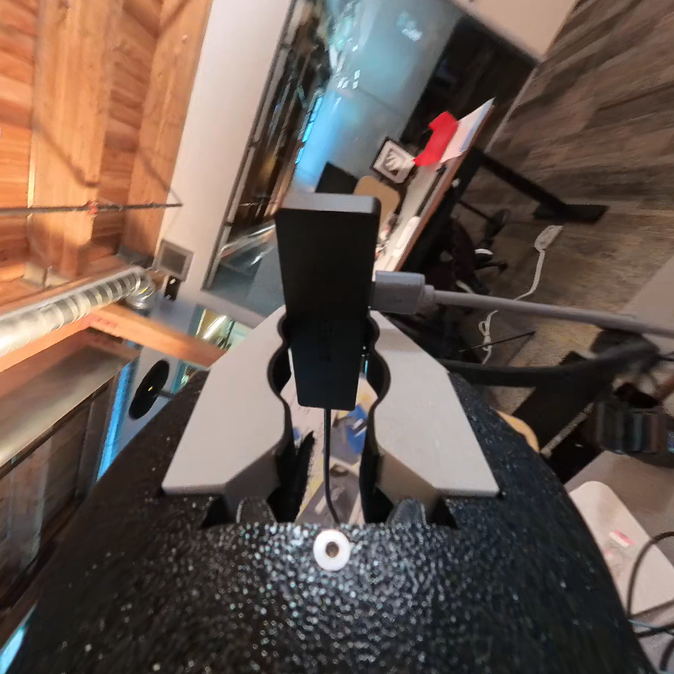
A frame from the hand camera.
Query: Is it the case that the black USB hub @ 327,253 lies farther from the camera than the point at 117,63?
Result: no
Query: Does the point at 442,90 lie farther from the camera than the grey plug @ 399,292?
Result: yes
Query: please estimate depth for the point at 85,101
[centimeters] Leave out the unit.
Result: 205.7
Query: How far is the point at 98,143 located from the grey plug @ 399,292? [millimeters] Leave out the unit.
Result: 3106
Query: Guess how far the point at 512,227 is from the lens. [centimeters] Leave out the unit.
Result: 235.4
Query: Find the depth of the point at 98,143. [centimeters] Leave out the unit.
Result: 220.4
